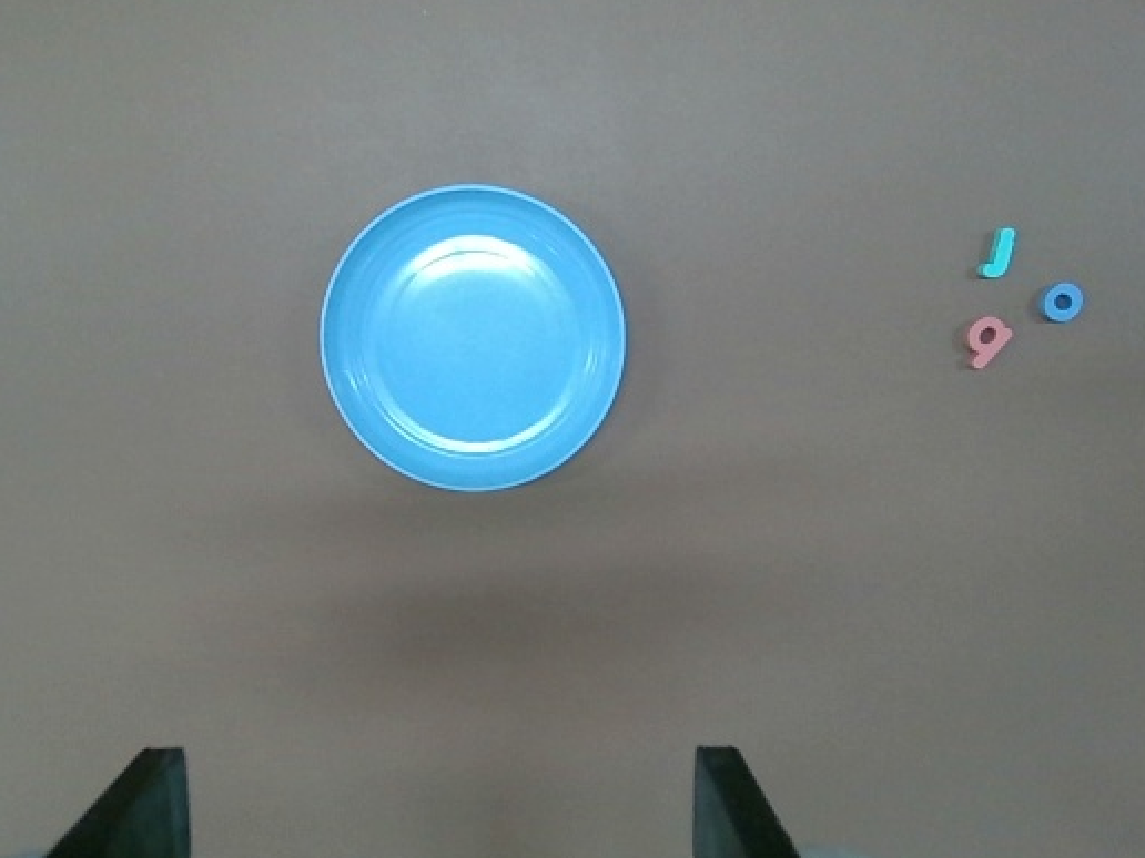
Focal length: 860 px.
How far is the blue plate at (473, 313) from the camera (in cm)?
56.1
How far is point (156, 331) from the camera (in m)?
0.585
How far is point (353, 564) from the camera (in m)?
0.610
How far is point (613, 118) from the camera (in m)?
0.552
